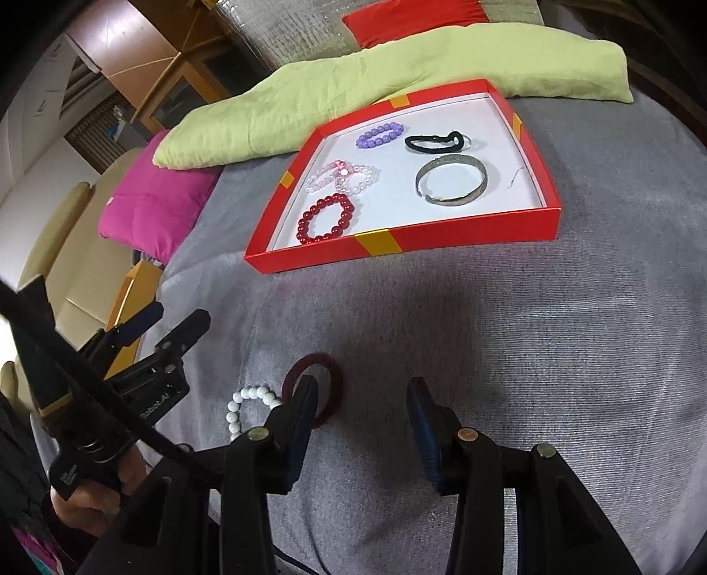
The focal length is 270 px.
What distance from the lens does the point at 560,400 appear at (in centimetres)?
10.5

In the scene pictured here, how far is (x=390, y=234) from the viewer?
0.174 meters

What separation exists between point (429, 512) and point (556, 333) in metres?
0.120

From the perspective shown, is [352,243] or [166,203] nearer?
[352,243]

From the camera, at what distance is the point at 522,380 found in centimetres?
12.0

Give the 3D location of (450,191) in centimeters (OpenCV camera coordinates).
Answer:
(7.4, -9.7, 19.5)

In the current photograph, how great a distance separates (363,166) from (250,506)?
0.294 metres

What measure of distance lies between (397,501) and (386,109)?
16.86 inches

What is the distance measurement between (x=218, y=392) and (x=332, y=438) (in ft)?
0.426

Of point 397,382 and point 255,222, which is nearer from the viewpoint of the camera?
point 397,382

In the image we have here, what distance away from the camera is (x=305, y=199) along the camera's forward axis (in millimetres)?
289

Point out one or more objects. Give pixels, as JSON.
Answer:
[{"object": "dark red bangle", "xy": [314, 389]}, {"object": "white bead bracelet", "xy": [250, 405]}]

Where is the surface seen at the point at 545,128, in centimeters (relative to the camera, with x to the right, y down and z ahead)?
(20.0, -19.7, 18.9)

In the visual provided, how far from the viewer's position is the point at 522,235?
5.84 inches

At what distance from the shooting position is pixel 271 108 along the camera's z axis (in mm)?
343

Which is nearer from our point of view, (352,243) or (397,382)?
(397,382)

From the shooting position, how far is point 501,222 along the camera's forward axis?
0.468ft

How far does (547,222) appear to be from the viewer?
0.131m
